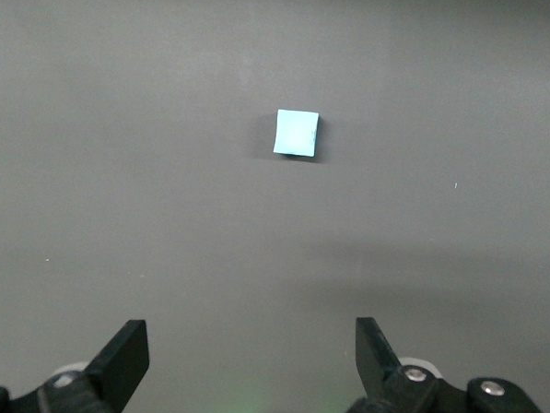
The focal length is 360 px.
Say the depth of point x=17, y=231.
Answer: Roughly 64.9 cm.
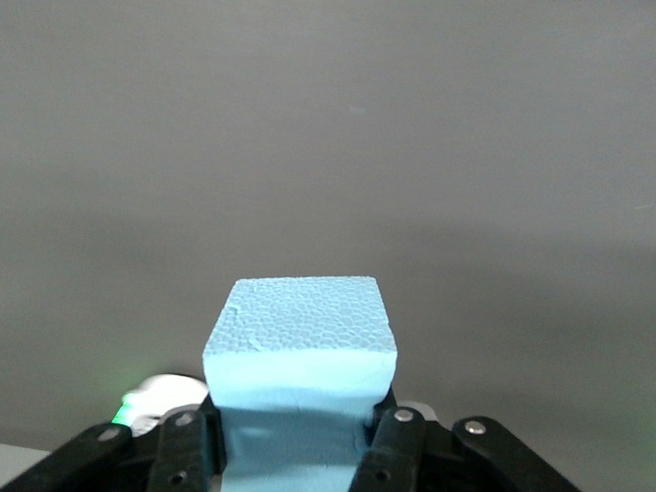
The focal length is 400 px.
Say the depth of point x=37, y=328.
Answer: Roughly 67.8 cm.
